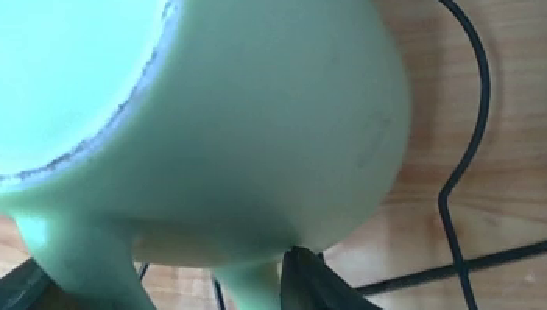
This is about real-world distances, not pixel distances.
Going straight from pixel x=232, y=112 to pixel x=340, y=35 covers 32 millimeters.
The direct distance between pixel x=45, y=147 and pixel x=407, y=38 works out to 133 millimeters.
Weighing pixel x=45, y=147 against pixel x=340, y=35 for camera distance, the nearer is pixel x=45, y=147.
